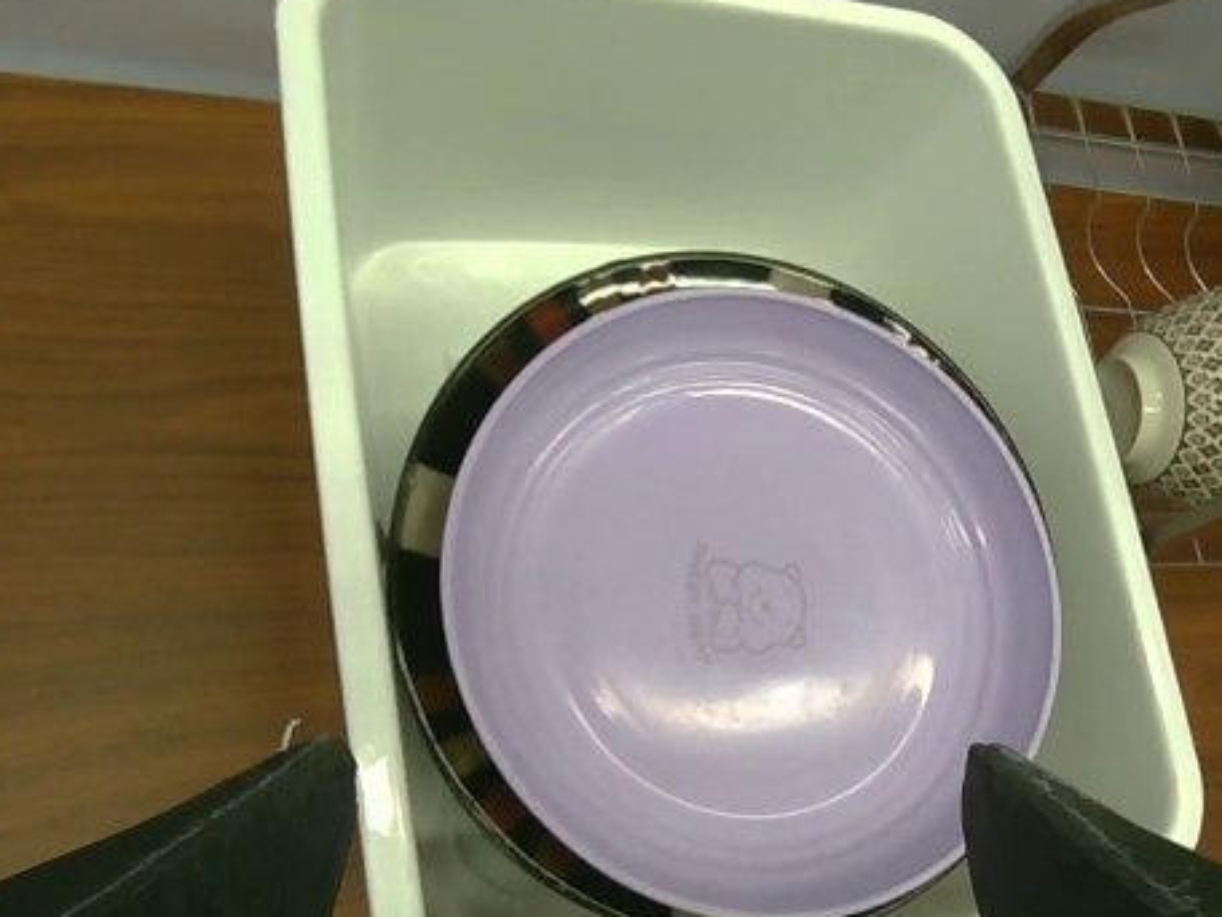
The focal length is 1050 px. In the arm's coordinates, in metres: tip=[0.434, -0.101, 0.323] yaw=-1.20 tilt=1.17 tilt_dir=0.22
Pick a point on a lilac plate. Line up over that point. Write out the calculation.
Lilac plate: pixel (746, 561)
Going straight down, the gripper lands at: (483, 840)
Gap right in the picture ≈ 0.078 m
Gap up in the picture ≈ 0.091 m
Picture right, in the arm's axes = (cos(yaw), sin(yaw)) = (cos(-1.20), sin(-1.20)) = (0.362, -0.932)
Picture up, in the arm's axes = (-sin(yaw), cos(yaw)) = (0.932, 0.362)
Move = gap right · picture right + gap up · picture up = 0.078 · (0.362, -0.932) + 0.091 · (0.932, 0.362) = (0.113, -0.040) m
Target = tip + move = (0.434, -0.101) + (0.113, -0.040) = (0.547, -0.141) m
Distance to move = √(0.113² + (-0.040)²) = 0.120 m
Lined up before the move (within 0.02 m)? 0.120 ≥ 0.02, so no
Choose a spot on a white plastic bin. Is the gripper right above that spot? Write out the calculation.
White plastic bin: pixel (510, 119)
Going straight down, the gripper lands at: (483, 840)
Gap right in the picture ≈ -0.003 m
Gap up in the picture ≈ 0.274 m
Picture right, in the arm's axes = (cos(yaw), sin(yaw)) = (cos(-1.20), sin(-1.20)) = (0.362, -0.932)
Picture up, in the arm's axes = (-sin(yaw), cos(yaw)) = (0.932, 0.362)
Move = gap right · picture right + gap up · picture up = -0.003 · (0.362, -0.932) + 0.274 · (0.932, 0.362) = (0.254, 0.102) m
Target = tip + move = (0.434, -0.101) + (0.254, 0.102) = (0.688, 0.001) m
Distance to move = √(0.254² + 0.102²) = 0.274 m
Lined up (within 0.02 m)? 0.274 ≥ 0.02, so no
